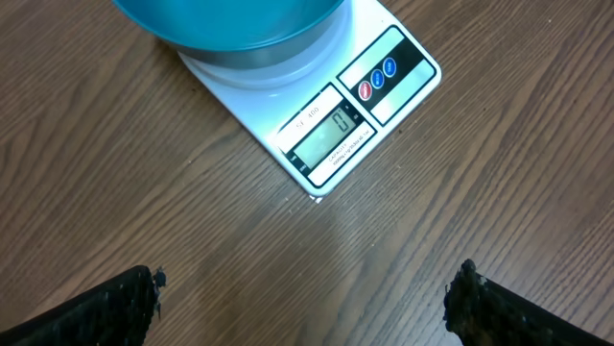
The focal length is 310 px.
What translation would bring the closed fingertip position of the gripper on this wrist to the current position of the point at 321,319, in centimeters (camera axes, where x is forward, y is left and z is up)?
(15.4, -1.2, -8.3)

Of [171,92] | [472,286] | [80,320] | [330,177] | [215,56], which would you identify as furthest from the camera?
[171,92]

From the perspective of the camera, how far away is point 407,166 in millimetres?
264

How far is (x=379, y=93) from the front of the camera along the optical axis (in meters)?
0.253

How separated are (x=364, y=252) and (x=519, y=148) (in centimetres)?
16.2

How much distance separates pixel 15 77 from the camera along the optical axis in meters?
0.271

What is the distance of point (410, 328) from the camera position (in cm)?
24.9

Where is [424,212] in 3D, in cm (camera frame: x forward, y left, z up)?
(26.0, -9.7, -3.3)

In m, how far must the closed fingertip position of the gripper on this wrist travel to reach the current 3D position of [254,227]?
0.168

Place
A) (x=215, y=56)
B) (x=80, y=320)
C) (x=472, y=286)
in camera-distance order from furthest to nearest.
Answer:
(x=215, y=56) → (x=472, y=286) → (x=80, y=320)

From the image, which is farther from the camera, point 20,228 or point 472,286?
point 20,228

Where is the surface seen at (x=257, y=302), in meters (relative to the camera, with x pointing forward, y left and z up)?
(0.250, 0.041, -0.103)

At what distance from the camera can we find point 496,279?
0.832 feet

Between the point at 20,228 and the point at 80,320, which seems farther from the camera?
the point at 20,228

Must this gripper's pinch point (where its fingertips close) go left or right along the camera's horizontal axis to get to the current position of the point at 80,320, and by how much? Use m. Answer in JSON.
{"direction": "left", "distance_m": 0.048}

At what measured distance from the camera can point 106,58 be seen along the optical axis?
27.3 centimetres

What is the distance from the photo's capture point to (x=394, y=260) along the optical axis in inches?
10.03

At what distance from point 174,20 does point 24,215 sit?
204 millimetres

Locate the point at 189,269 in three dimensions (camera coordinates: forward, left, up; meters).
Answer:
(0.252, 0.097, -0.078)

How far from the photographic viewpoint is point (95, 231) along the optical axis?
255 mm

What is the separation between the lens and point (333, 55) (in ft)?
0.826

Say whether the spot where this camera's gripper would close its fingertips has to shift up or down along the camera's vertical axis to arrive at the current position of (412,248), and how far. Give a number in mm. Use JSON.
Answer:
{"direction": "down", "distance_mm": 28}

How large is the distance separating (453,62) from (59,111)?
348mm

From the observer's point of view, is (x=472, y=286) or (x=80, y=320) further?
(x=472, y=286)

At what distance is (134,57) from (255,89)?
0.123 metres

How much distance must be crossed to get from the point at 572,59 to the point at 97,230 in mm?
439
